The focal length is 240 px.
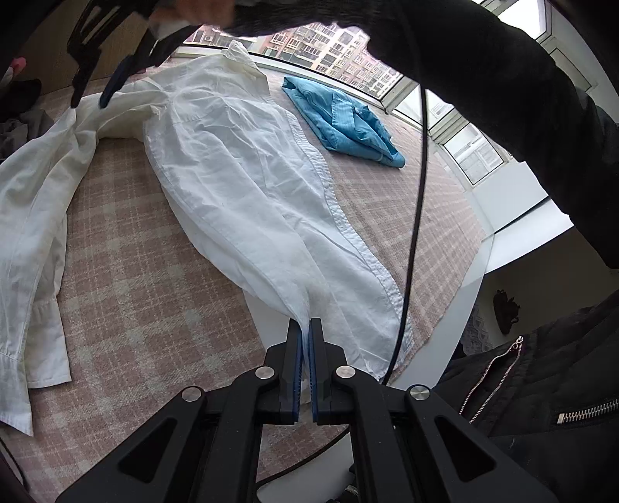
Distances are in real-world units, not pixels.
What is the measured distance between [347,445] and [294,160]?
12.61 inches

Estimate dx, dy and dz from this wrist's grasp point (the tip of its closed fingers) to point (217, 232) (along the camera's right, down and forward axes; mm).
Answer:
(-60, -54, 21)

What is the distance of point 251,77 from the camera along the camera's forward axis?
316mm

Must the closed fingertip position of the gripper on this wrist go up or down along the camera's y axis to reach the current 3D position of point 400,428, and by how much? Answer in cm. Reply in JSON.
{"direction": "down", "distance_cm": 2.2}

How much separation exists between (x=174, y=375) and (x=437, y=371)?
0.33 m

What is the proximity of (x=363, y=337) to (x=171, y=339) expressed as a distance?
0.17m

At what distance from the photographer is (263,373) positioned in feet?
0.26

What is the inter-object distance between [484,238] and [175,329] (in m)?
1.15

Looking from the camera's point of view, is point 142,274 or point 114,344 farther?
point 142,274

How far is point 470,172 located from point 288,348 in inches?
71.41

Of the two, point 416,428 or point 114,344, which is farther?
point 114,344

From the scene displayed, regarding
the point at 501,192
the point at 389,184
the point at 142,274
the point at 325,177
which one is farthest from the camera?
the point at 501,192

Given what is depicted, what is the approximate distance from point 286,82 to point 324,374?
0.56 metres

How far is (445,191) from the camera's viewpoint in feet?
2.40

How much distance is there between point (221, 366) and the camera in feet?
0.50

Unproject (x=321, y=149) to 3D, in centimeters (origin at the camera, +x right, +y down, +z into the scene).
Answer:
(2.4, -18.4, 36.2)

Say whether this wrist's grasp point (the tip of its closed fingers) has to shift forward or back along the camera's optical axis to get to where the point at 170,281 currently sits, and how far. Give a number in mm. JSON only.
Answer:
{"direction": "forward", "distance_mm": 27}

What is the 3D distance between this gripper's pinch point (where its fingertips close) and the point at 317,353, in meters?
0.04

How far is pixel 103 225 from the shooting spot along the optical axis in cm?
14.0

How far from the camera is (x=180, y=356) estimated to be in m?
0.14

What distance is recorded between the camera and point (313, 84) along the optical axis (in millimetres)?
427

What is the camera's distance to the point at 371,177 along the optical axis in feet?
1.35

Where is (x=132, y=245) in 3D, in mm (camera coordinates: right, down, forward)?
(-136, -12, 150)

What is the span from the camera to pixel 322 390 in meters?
0.08

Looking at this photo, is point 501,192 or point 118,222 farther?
point 501,192

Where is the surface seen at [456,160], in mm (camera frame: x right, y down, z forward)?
(1095, -734, 1378)

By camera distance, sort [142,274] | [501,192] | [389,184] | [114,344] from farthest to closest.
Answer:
1. [501,192]
2. [389,184]
3. [142,274]
4. [114,344]
